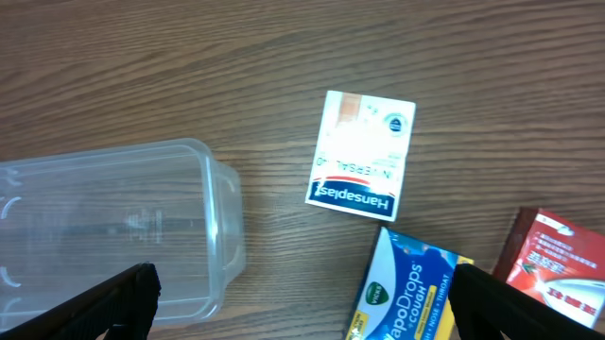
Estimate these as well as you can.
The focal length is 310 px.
hmm, the white Hansaplast box at <364, 152>... left of my hand or right?
right
45 cm forward along the gripper axis — would that still leave it short of the white Hansaplast box at <364, 152>?
No.
hmm, the red box at <558, 260>... left of my hand or right?
right
How much farther forward along the gripper's axis is the red box at <558, 260> than the fingertips, in cm? Digits only.
12.5
